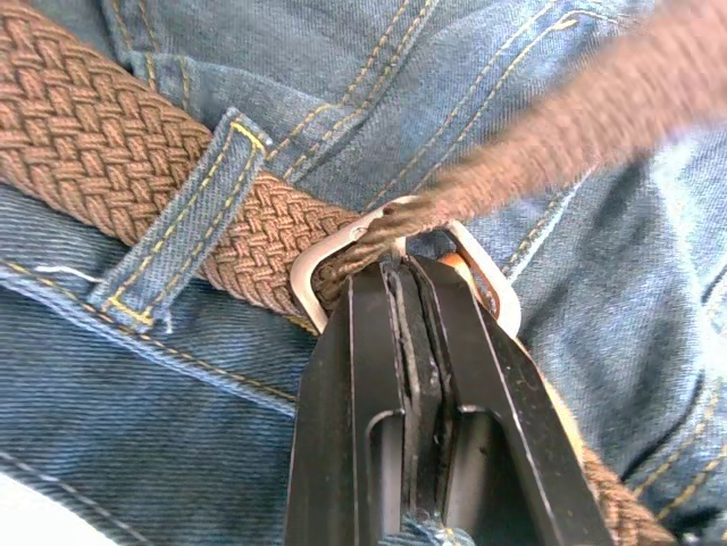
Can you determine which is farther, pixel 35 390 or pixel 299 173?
pixel 299 173

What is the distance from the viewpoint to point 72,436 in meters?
0.09

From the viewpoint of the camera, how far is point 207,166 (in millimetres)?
95

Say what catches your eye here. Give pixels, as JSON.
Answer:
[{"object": "silver buckle", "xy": [489, 296]}]

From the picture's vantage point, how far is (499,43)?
5.27 inches

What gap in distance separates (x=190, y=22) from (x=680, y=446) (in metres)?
0.16

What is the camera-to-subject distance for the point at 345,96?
12.6cm

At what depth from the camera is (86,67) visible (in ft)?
0.32

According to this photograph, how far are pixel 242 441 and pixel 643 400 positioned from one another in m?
0.09

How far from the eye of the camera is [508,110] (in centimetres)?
12.4

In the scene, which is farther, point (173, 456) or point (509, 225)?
point (509, 225)

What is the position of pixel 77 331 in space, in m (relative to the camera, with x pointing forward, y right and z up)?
(0.092, -0.059, -0.013)

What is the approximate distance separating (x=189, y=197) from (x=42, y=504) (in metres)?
0.06

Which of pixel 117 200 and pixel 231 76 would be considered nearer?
pixel 117 200

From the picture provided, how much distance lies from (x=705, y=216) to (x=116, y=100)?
6.12 inches

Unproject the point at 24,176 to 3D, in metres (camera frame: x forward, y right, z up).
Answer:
(0.088, -0.068, 0.018)

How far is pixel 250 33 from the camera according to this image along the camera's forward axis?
0.406 feet

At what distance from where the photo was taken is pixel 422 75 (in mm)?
129
